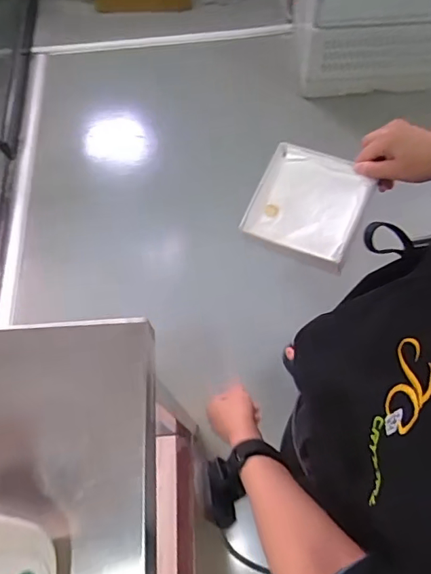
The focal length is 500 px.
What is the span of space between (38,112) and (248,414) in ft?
5.19

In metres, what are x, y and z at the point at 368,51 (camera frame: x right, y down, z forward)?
(0.456, -0.703, 1.463)

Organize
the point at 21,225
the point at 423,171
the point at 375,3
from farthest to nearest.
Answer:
1. the point at 21,225
2. the point at 375,3
3. the point at 423,171

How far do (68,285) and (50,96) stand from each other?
757mm

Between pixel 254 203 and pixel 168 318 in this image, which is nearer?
pixel 254 203

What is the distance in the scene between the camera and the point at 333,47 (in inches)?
56.15

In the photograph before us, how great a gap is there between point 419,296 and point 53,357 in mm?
424

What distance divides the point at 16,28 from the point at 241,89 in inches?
34.17

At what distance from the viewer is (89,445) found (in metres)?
0.64

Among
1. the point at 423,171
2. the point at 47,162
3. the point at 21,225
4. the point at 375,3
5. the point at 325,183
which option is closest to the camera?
the point at 423,171

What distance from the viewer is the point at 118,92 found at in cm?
185.6

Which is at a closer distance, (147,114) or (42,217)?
(42,217)

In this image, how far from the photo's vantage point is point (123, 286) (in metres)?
1.59

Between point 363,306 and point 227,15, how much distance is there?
1.67m

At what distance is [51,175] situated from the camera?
1.69m

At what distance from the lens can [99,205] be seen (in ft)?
5.72

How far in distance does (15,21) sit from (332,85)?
1.21 metres

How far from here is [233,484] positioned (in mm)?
490

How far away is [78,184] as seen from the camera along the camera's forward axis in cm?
175.7

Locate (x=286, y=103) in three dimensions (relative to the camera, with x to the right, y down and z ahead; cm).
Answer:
(28.0, -72.8, 195.9)

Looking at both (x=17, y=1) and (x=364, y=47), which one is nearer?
(x=364, y=47)

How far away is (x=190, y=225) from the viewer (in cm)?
180.1

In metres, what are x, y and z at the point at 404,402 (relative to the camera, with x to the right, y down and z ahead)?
(0.085, 0.052, 0.221)
